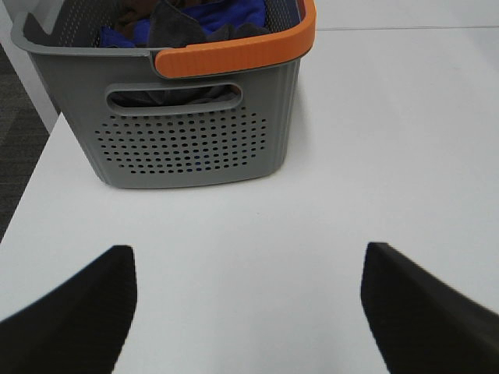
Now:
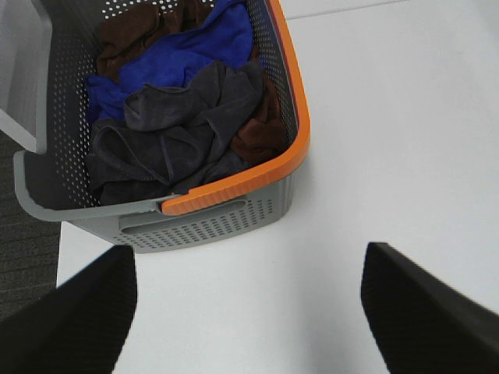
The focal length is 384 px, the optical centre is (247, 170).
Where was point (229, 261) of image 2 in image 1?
[210, 206]
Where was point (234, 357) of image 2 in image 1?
[199, 297]
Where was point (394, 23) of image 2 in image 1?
[395, 44]
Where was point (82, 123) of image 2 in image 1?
hidden
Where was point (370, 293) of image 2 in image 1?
on the gripper
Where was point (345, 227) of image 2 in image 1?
[338, 190]
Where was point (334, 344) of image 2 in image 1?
[315, 297]
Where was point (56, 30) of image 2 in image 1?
out of view
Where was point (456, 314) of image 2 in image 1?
on the gripper
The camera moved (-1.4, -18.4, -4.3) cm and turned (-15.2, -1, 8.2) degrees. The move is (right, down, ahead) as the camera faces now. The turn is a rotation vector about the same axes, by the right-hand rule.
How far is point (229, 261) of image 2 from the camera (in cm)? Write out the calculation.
Same point in image 1: (210, 206)
Lens distortion: small
With the camera's turn undone = (210, 206) rotated by (15.2, 1, -8.2) degrees = (215, 108)
Parallax in y = 108 - 261 = -153 px
Pixels from centre = 108 - 170 = -62 px
Depth = (focal length · move down - pixels from centre · move ahead) / parallax = (384 · (-18.4) - (-62) · (-4.3)) / (-153) = (-7065.6 - 266.6) / (-153) = -7332.2 / (-153) = 47.9 cm
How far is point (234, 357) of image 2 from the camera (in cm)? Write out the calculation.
Same point in image 1: (199, 297)
Lens distortion: small
With the camera's turn undone = (199, 297) rotated by (15.2, 1, -8.2) degrees = (219, 196)
Parallax in y = 196 - 357 = -161 px
Pixels from centre = 196 - 170 = 26 px
Depth = (focal length · move down - pixels from centre · move ahead) / parallax = (384 · (-18.4) - 26 · (-4.3)) / (-161) = (-7065.6 - (-111.8)) / (-161) = -6953.8 / (-161) = 43.2 cm
